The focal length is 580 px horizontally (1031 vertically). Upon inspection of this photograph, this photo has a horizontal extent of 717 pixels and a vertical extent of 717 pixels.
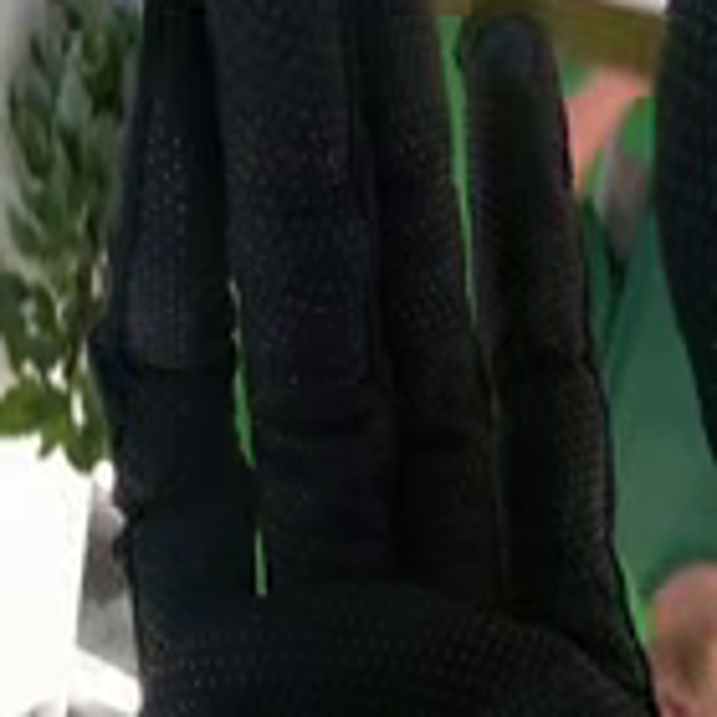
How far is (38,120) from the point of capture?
250.1 centimetres

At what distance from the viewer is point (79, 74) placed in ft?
8.160

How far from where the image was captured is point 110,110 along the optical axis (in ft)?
8.455

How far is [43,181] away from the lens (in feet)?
8.225

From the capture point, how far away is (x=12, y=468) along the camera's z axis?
2781 mm

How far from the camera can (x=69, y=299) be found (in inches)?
101.94

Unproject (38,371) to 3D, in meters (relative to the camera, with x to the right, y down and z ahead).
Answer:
(-1.375, 0.030, 2.574)

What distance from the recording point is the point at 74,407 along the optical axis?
104.14 inches

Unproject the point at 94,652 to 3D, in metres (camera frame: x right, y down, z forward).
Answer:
(-1.578, 0.995, 3.586)

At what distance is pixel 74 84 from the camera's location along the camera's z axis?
2.480 m

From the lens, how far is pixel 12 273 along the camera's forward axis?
8.274 feet
